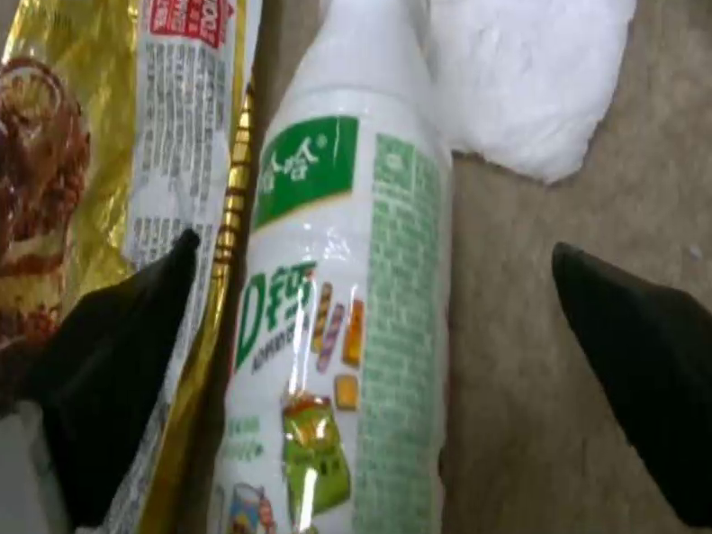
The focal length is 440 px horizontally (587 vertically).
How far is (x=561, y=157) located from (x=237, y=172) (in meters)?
0.105

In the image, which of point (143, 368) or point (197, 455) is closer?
point (143, 368)

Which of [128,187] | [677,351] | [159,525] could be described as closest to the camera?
[677,351]

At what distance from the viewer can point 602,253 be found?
0.450 feet

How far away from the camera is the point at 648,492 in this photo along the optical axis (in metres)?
0.121

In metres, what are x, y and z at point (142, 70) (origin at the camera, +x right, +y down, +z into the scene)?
(-0.074, -0.051, 0.148)

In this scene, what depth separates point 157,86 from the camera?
148mm

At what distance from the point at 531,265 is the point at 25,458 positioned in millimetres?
131

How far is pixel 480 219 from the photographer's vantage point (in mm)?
144

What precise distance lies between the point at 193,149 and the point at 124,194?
0.026 m

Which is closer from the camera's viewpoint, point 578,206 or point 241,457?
point 241,457

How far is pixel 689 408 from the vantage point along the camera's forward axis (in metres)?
0.078

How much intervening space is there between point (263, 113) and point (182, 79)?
29 mm

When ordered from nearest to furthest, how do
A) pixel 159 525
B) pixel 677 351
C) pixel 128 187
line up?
pixel 677 351
pixel 159 525
pixel 128 187

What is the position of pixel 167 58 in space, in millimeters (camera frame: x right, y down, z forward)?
(-65, -54, 148)

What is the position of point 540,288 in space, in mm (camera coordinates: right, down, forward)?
(57, 5, 137)

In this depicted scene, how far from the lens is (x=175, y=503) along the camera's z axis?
0.119 m

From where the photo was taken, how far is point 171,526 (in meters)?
0.118

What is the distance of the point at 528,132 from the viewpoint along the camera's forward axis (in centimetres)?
14.3

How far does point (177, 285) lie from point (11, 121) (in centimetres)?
7.2

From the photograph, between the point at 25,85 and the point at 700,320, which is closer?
the point at 700,320

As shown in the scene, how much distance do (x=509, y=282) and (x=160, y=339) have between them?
0.333 feet

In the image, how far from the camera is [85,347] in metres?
0.079
